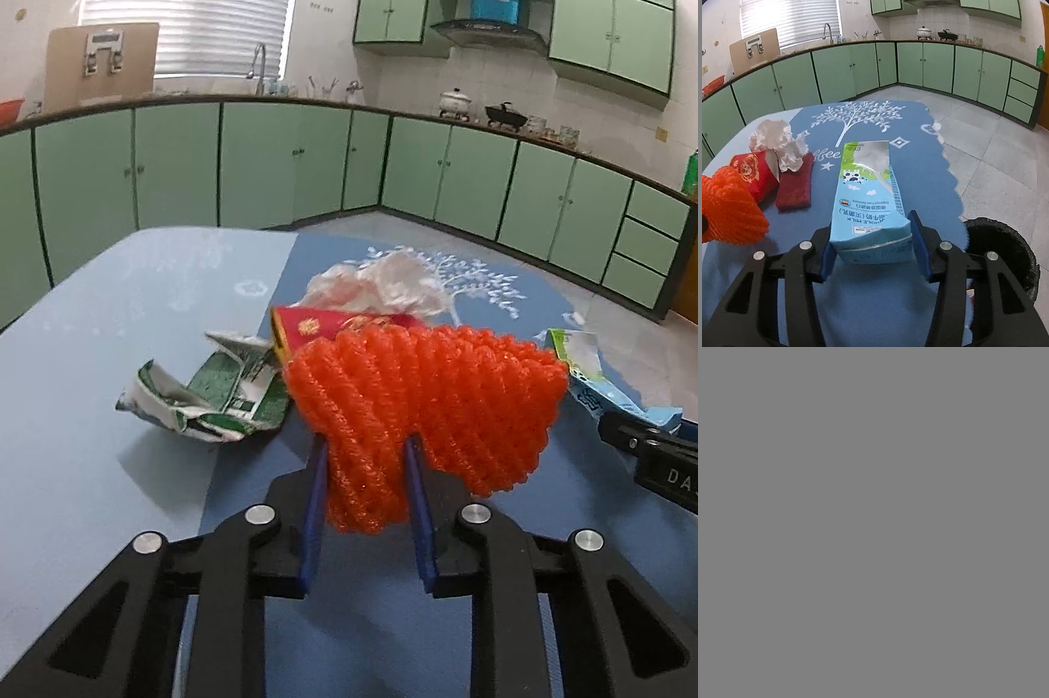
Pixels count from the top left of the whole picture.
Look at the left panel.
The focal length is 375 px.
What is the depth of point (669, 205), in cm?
141.8
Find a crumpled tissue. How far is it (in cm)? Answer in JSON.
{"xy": [385, 287], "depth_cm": 22.0}
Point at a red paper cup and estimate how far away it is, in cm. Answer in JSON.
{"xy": [318, 324], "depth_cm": 20.8}
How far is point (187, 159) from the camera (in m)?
1.359
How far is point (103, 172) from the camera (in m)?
1.080
